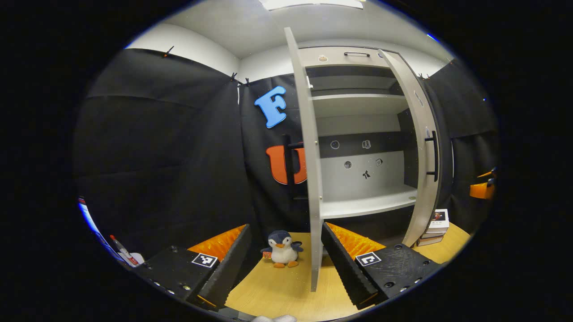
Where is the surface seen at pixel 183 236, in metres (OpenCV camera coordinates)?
(-0.542, 0.439, 0.512)

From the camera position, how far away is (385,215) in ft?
1.886

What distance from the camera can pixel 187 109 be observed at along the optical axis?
0.598 meters

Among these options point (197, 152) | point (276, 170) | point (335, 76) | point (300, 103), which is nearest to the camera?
point (300, 103)

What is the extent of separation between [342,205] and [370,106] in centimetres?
47.7

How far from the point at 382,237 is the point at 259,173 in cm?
95.8

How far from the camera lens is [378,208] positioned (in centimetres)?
40.7

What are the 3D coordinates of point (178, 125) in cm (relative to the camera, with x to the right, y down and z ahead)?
(-55.4, -21.7, 56.0)

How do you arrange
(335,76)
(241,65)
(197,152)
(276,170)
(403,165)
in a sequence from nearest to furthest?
1. (335,76)
2. (403,165)
3. (197,152)
4. (276,170)
5. (241,65)

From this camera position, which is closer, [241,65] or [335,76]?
[335,76]

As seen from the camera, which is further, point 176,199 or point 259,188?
point 259,188

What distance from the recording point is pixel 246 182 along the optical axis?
108.9cm

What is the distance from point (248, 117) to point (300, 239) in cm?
112.7

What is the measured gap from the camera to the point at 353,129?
0.624 meters

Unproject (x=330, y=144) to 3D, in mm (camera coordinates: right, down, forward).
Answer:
(213, -103, 658)

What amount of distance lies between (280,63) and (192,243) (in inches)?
80.81

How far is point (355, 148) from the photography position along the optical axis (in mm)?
632

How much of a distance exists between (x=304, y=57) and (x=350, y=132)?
0.442 metres

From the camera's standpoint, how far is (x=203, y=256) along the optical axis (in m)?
0.067

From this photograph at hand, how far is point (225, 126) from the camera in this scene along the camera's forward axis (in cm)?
90.4

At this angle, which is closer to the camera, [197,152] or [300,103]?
[300,103]

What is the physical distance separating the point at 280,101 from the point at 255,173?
0.675 metres

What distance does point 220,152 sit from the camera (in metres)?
0.856
